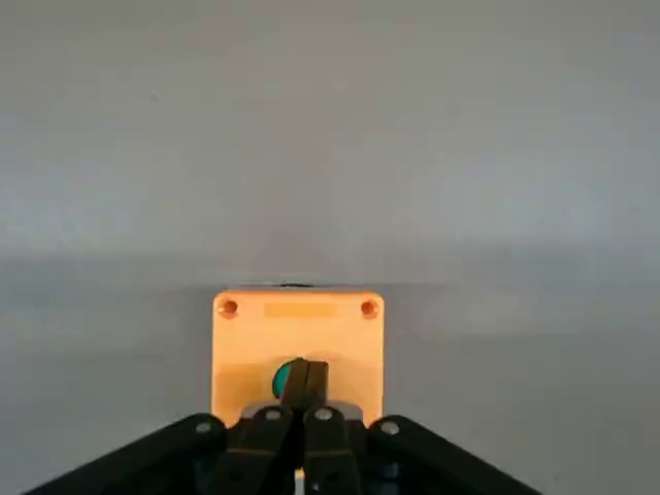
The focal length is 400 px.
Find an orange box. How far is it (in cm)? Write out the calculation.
Location: (243, 357)
Edge pixels: (212, 356), (384, 356)
Apparent span = 384 - 212 = 172 px
Real span: about 7.4 cm
Depth = focal length * real span / apparent span = 400 * 7.4 / 172 = 17.2 cm
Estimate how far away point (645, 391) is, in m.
0.25
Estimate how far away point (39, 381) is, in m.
0.23
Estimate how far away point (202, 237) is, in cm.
23.3
